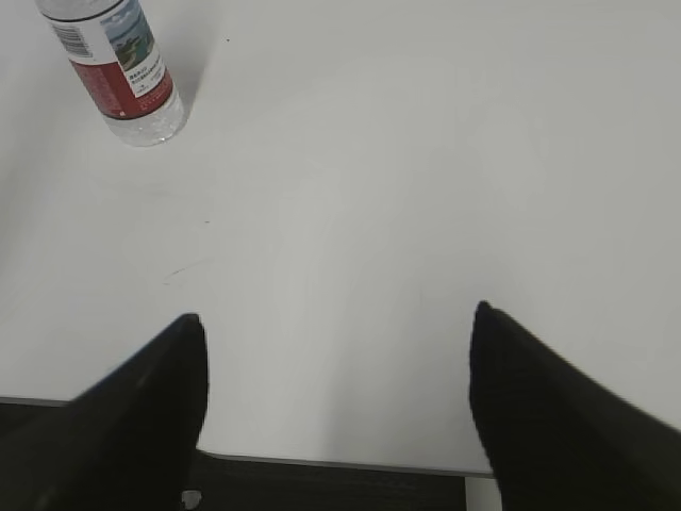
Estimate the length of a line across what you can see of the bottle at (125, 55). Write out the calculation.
Real span ≈ 6.1 cm
Endpoints: (82, 81), (153, 39)
Apparent span = √((153 - 82)² + (81 - 39)²) = 82 px
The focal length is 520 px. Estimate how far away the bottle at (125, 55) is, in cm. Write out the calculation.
Depth = focal length × real span / apparent span = 520 × 6.1 / 82 = 38.7 cm
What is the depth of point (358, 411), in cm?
32.0
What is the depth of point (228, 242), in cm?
39.4
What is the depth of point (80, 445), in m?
0.07
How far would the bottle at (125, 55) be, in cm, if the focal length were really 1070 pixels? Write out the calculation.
Depth = focal length × real span / apparent span = 1070 × 6.1 / 82 = 79.6 cm
